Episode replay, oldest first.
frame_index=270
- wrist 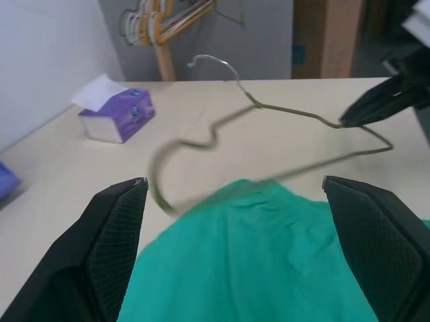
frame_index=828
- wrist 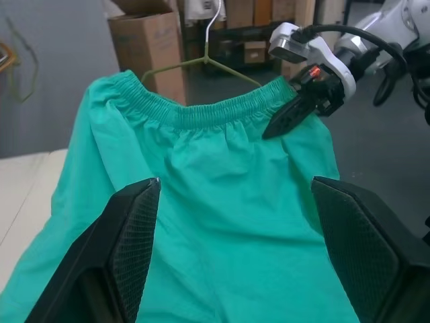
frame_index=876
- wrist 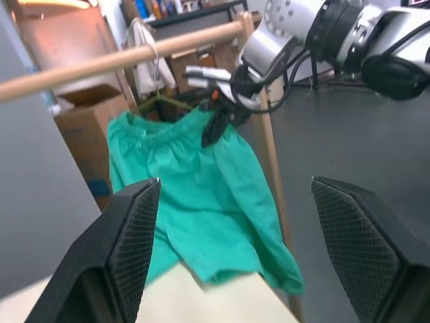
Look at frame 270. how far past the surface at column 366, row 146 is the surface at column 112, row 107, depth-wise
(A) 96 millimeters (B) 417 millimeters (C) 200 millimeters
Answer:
(A) 96 millimeters
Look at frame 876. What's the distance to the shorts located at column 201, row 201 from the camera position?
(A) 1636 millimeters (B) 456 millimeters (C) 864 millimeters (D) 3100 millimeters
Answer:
(B) 456 millimeters
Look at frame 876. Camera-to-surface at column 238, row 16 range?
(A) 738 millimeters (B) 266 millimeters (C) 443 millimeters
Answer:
(C) 443 millimeters
